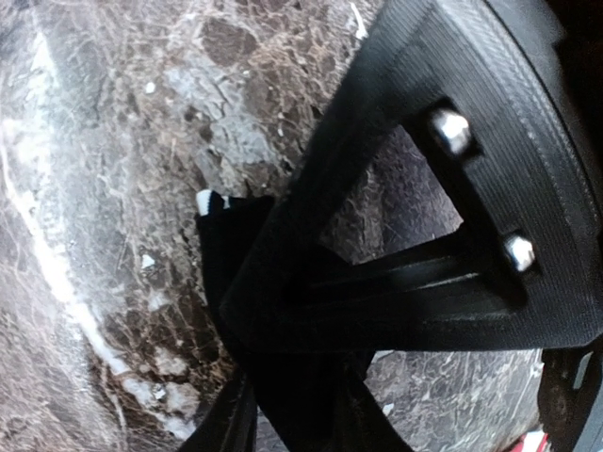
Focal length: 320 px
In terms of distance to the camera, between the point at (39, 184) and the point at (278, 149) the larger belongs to the point at (278, 149).
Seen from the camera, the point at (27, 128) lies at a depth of 6.4 centimetres.
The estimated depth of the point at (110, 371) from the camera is 7.8 centimetres.
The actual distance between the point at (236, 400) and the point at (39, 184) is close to 7.9 centimetres.
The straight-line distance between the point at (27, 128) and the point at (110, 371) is 7.3 centimetres.
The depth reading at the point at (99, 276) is 7.6 centimetres.
